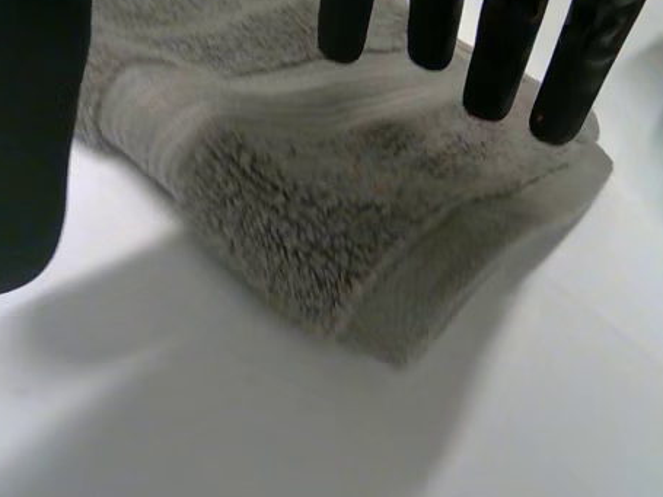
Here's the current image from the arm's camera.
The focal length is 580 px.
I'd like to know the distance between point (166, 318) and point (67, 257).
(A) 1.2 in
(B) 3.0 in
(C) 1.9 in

A

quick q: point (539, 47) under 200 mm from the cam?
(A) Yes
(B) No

B

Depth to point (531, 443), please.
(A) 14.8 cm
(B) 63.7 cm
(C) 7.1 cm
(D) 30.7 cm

A

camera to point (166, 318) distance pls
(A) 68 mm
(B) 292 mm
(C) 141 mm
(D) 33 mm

C

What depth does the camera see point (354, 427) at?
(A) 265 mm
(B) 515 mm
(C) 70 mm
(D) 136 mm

D

